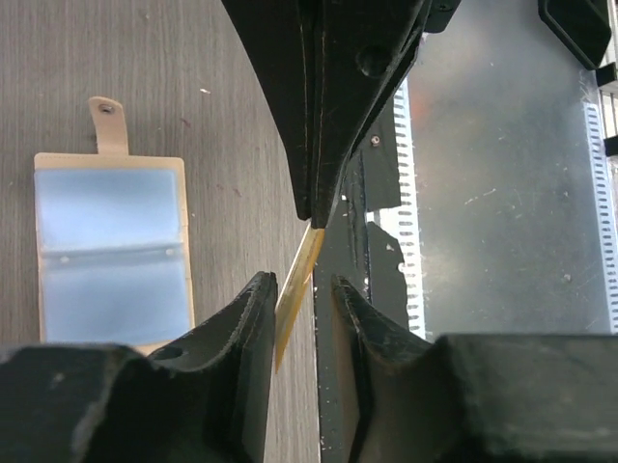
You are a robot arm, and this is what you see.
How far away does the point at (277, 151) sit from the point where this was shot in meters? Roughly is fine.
0.35 metres.
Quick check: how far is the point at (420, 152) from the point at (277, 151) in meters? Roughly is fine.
0.17 metres.
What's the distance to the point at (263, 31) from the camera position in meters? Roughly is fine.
0.09 metres.
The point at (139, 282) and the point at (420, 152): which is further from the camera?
The point at (420, 152).
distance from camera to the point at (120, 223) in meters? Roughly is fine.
0.29 metres.
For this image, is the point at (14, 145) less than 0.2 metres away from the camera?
No.
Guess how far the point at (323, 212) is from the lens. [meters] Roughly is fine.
0.15 metres.
